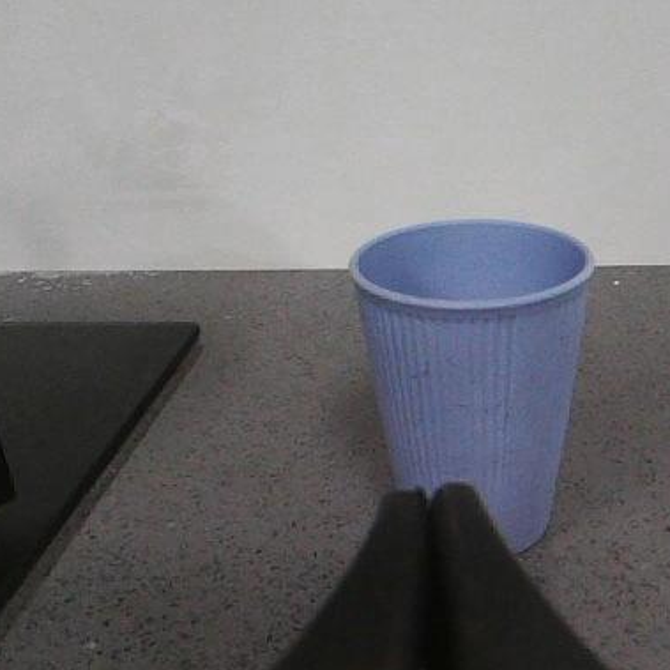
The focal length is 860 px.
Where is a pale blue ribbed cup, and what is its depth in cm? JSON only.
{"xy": [472, 304], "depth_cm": 25.2}
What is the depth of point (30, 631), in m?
0.286
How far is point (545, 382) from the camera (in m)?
0.273
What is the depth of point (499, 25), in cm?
51.1
